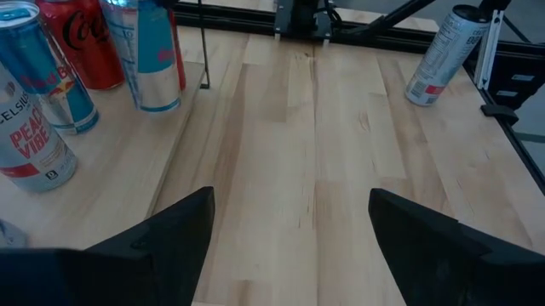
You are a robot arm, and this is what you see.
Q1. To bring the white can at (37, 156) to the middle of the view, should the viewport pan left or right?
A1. Left.

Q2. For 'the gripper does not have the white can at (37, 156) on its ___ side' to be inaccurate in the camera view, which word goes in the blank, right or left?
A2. Left.

